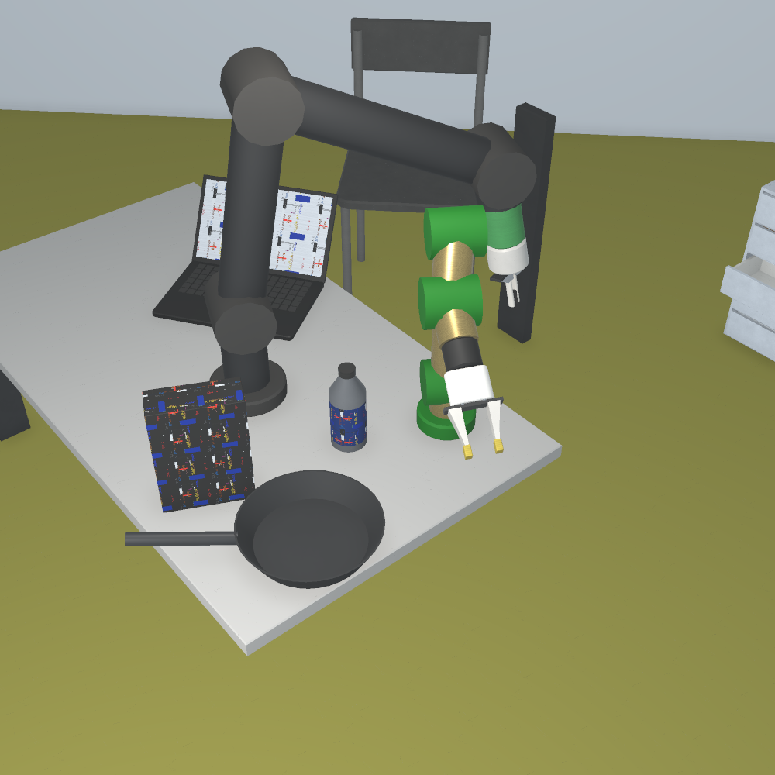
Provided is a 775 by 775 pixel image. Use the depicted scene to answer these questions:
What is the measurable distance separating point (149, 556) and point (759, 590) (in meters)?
1.508

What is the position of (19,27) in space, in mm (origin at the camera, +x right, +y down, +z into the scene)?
(-1537, -1505, 4327)

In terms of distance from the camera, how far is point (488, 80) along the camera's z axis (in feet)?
14.086

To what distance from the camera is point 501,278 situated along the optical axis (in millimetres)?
1925

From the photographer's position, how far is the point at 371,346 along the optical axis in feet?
6.797

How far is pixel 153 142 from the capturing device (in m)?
4.337

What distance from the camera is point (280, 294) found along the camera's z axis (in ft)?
7.178

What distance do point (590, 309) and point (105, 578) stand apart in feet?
5.829

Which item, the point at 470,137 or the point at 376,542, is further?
the point at 470,137

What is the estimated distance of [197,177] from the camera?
4.106m

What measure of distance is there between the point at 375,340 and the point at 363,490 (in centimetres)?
46.4

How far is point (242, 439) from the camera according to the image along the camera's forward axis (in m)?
1.658

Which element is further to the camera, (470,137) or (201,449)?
(470,137)

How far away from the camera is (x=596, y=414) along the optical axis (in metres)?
3.016

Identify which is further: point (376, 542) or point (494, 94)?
point (494, 94)

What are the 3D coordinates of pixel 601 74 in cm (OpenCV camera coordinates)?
(87.3, -128.2, 423.2)

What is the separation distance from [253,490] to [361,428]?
0.723ft

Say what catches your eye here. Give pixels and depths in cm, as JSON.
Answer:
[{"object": "pan", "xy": [296, 528], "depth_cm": 168.9}, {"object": "box", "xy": [199, 443], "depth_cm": 164.3}]
